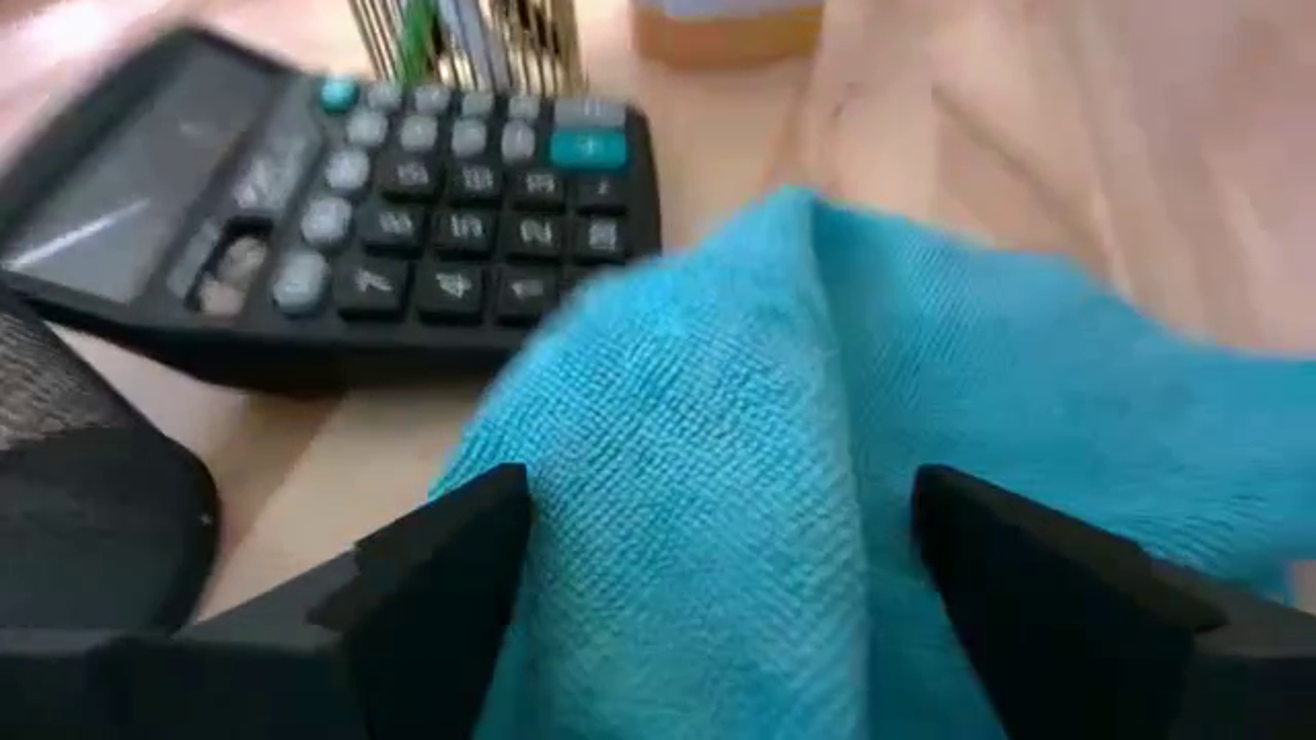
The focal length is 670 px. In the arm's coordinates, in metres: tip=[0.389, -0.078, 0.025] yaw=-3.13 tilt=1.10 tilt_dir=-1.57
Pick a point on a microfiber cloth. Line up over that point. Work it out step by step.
Microfiber cloth: pixel (724, 408)
Where the gripper would land: (725, 492)
Gap right in the picture ≈ -0.001 m
Gap up in the picture ≈ 0.006 m
Picture right, in the arm's axes = (cos(yaw), sin(yaw)) = (cos(-3.13), sin(-3.13)) = (-1.000, -0.012)
Picture up, in the arm's axes = (-sin(yaw), cos(yaw)) = (0.012, -1.000)
Move = gap right * picture right + gap up * picture up = -0.001 * (-1.000, -0.012) + 0.006 * (0.012, -1.000) = (0.001, -0.006) m
Target = tip + move = (0.389, -0.078) + (0.001, -0.006) = (0.390, -0.084) m
Length of the move = sqrt(0.001^2 + (-0.006)^2) = 0.006 m
Lined up to begin with (within 0.02 m)? 0.006 < 0.02, so yes
